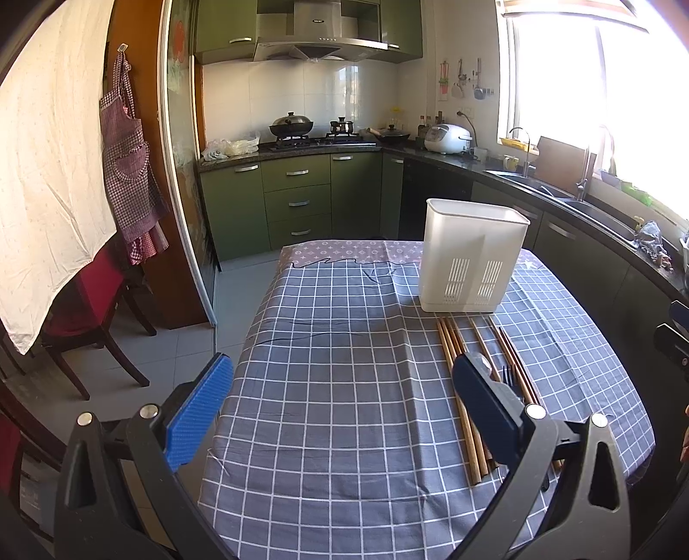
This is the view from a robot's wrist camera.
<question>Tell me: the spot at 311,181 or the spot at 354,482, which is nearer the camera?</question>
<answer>The spot at 354,482.</answer>
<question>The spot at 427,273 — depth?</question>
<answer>Approx. 0.350 m.</answer>
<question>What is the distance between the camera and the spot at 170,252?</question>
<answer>Approx. 1.077 m.</answer>
